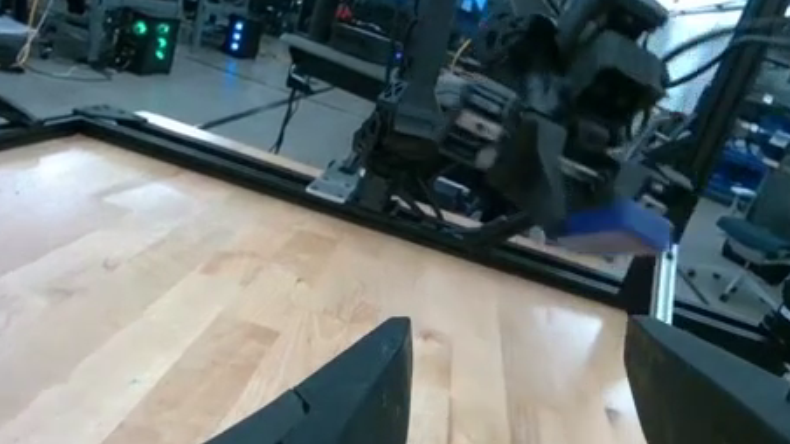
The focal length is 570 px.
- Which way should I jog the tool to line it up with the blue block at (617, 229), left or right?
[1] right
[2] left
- 1
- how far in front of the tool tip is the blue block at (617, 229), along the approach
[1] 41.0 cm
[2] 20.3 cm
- 2
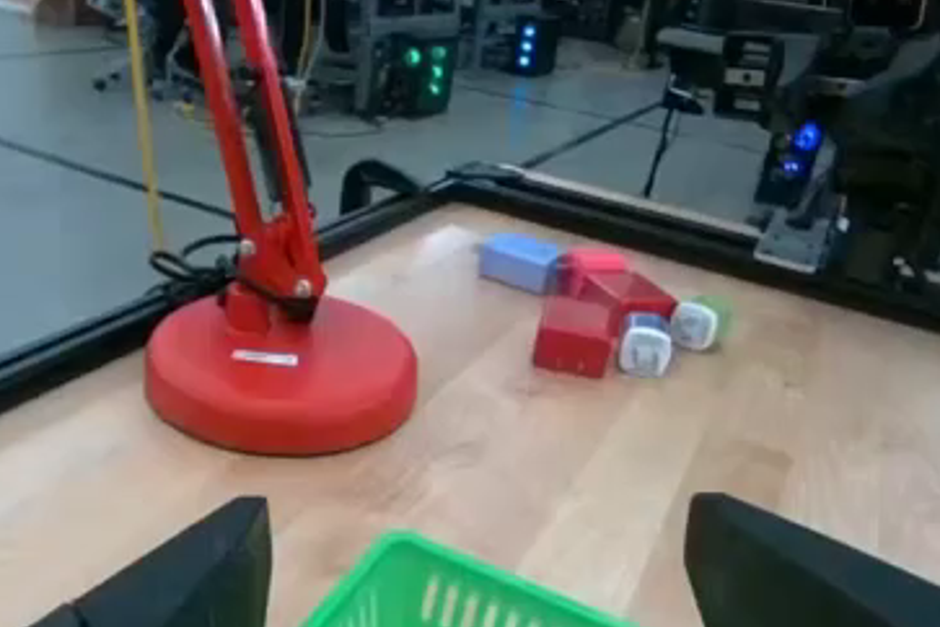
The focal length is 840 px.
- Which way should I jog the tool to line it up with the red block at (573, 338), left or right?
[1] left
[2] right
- 2
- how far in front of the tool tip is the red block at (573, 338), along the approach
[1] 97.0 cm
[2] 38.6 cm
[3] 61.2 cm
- 2
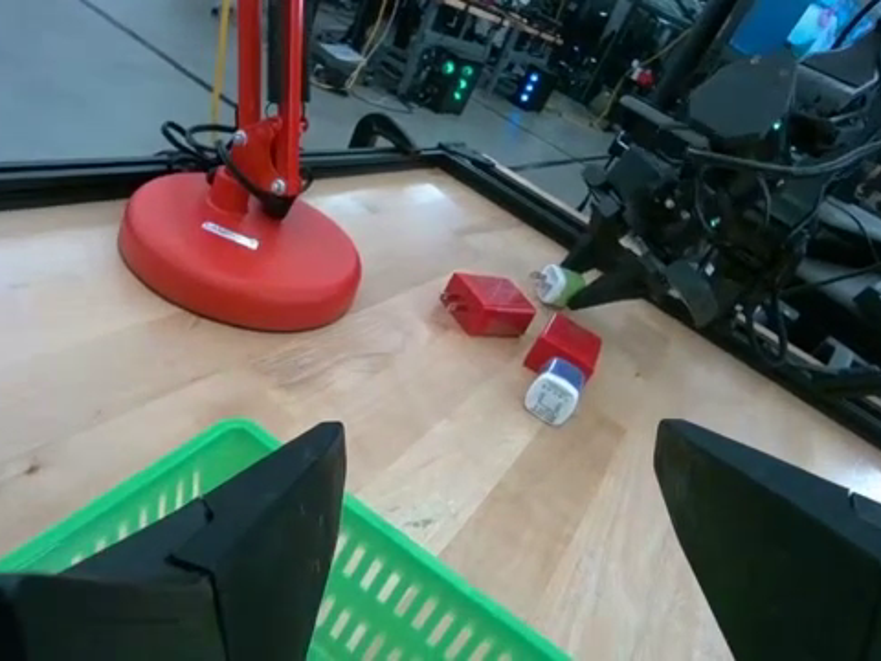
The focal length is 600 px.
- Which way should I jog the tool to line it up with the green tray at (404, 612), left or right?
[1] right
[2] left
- 2
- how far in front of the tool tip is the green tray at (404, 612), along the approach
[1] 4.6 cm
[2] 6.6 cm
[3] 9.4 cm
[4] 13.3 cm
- 1
